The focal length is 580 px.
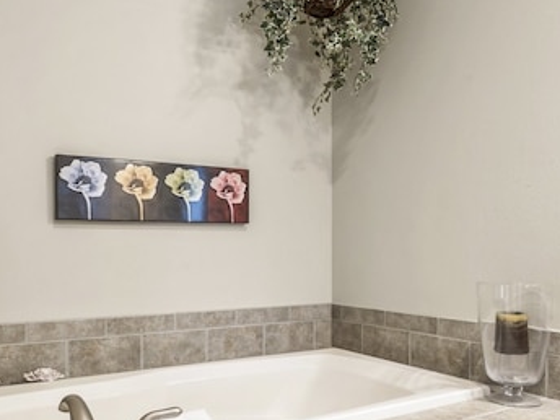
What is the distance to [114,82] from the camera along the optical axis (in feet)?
8.15

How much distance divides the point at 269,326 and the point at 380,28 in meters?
1.47

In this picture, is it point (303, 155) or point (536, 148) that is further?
point (303, 155)

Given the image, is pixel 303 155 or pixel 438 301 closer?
pixel 438 301

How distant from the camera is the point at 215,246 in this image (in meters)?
2.72

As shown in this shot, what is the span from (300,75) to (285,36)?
0.48m

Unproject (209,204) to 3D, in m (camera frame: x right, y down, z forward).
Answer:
(-0.33, -0.02, 2.68)

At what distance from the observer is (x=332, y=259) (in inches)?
122

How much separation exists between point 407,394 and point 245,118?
148 cm

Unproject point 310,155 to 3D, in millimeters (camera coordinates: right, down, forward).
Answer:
(153, -280, 3063)

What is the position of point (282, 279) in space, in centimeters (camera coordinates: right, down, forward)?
(1, 36, 293)

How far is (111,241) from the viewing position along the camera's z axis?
244 centimetres

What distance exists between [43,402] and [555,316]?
188 centimetres

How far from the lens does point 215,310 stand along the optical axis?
8.83ft

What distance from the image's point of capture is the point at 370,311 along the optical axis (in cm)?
285

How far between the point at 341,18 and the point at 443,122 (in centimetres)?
64

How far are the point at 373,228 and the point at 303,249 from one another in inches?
15.2

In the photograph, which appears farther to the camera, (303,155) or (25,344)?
(303,155)

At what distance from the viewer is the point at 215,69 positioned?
2756 mm

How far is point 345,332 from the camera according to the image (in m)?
2.97

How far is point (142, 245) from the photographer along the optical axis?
2513 mm
